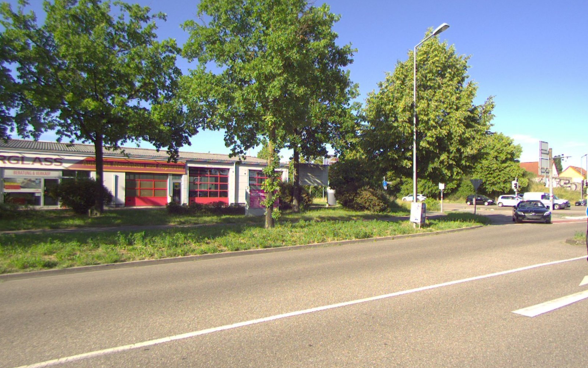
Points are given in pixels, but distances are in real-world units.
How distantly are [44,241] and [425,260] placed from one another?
954 centimetres

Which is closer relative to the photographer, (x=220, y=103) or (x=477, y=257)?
(x=477, y=257)

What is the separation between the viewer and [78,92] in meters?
15.7

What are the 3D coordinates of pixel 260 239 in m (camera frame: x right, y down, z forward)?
(-1.00, 1.61, 10.83)

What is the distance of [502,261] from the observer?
8.71 metres

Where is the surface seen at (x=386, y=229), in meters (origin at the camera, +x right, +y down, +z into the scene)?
(3.83, 1.81, 15.31)

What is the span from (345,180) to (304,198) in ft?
30.6

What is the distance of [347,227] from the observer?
14.3m

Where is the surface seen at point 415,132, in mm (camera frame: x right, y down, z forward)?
(6904, -2820, 21010)

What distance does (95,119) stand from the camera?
15.2 metres

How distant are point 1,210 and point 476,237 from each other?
789 inches

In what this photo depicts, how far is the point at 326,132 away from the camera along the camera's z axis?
24.6 metres

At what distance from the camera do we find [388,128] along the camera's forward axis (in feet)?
56.4

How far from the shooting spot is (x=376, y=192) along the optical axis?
27242 millimetres

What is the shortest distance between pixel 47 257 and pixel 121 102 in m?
9.24

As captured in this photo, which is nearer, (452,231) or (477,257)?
(477,257)

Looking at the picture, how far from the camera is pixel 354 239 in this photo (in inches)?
517

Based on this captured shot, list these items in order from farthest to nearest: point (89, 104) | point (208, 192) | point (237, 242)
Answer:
point (208, 192)
point (89, 104)
point (237, 242)

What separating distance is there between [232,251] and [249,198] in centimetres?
1071

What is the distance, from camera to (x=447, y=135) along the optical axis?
1761cm

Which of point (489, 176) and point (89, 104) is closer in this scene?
point (89, 104)

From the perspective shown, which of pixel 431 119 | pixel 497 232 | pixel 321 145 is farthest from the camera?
pixel 321 145

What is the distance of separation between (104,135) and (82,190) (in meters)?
3.22
